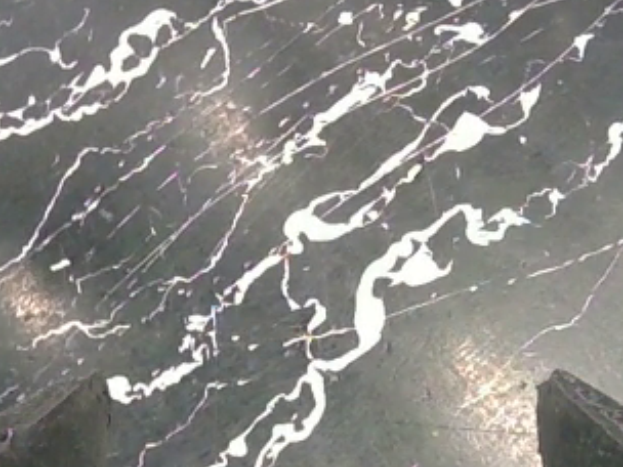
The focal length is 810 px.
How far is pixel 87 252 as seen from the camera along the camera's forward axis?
348mm

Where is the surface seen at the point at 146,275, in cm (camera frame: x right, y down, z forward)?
(-6.9, 1.8, 33.7)

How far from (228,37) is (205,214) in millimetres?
88

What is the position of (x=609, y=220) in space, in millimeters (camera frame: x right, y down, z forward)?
(114, -5, 307)

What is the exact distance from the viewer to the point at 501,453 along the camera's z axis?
28.2 cm

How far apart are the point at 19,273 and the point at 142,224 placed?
58 millimetres

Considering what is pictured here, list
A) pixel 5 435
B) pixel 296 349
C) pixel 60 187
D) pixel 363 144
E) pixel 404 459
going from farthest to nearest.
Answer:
1. pixel 60 187
2. pixel 363 144
3. pixel 296 349
4. pixel 404 459
5. pixel 5 435

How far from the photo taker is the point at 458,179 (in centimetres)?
32.6

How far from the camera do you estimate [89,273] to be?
1.127 ft

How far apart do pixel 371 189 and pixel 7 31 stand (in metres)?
0.21

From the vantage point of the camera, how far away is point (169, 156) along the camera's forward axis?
14.06 inches

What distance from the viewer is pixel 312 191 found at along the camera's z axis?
1.106ft

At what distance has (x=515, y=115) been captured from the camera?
33.1 cm

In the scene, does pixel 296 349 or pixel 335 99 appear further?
pixel 335 99

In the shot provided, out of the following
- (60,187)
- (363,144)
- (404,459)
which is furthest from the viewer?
(60,187)

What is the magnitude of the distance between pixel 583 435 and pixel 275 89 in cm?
26.4

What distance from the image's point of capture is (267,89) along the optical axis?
0.36 meters

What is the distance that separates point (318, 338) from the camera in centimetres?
31.2

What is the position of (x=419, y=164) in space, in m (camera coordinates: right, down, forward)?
(0.044, -0.028, 0.332)

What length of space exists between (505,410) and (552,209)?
81mm

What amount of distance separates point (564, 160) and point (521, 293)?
0.06 metres

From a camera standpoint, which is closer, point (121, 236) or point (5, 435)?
point (5, 435)
